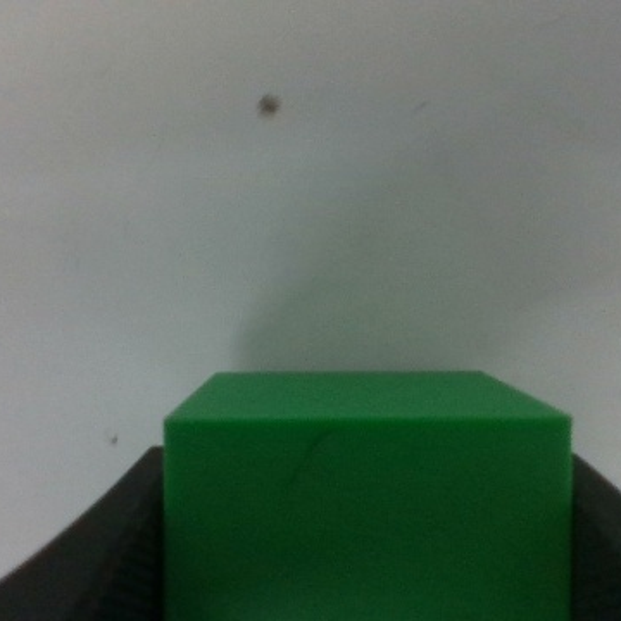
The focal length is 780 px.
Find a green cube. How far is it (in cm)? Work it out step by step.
Location: (368, 506)
Edge pixels: (166, 496), (570, 496)
Size in pixels = 570 - 166 = 404 px
True size: about 5.2 cm
Distance = focal length * true size / size in pixels = 780 * 5.2 / 404 = 10.0 cm
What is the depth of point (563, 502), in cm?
10.1
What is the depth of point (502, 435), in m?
0.100
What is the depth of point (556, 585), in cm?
10.1
